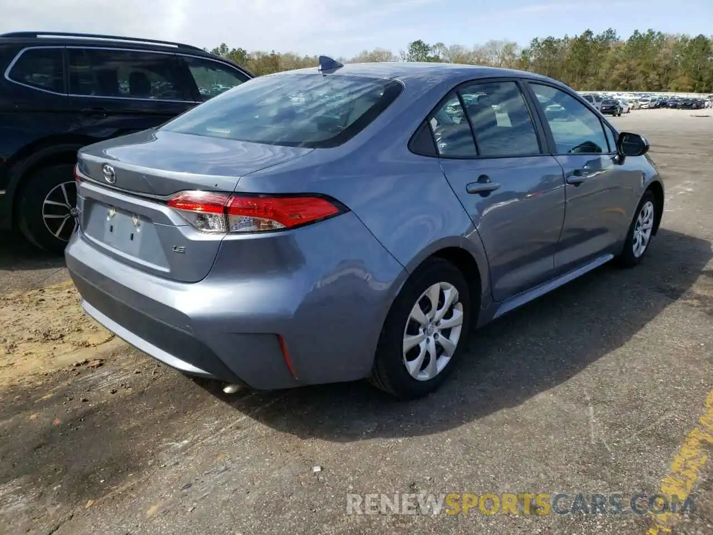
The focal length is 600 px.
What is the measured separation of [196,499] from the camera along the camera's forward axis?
2.29 meters

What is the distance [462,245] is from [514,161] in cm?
74

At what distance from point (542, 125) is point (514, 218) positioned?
0.81m

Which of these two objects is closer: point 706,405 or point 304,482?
point 304,482

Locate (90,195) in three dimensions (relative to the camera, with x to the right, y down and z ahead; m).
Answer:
(-1.27, -0.34, 2.84)

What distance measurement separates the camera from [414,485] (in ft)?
7.81

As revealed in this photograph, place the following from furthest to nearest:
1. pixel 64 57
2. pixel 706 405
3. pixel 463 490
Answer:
pixel 64 57 > pixel 706 405 > pixel 463 490

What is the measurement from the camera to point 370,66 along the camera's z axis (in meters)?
3.53

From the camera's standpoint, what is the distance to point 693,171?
37.3ft

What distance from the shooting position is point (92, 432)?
8.80 ft

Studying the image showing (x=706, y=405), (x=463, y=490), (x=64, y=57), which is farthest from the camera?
(x=64, y=57)

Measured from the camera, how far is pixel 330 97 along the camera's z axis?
3045 mm

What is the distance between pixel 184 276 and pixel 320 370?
2.22 feet

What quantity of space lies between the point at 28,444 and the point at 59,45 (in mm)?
3763

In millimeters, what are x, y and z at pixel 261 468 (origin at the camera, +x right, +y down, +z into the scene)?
(-393, 834, 2465)

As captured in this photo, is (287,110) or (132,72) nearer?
(287,110)

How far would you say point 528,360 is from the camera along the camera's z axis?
3445 millimetres

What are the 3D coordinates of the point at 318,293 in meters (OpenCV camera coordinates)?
(-0.15, 0.10, 2.34)

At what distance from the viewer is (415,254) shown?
263cm

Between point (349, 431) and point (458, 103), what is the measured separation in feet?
5.75

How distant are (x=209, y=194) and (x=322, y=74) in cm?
149

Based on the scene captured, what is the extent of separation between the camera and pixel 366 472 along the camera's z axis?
245cm

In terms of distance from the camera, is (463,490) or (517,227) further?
(517,227)
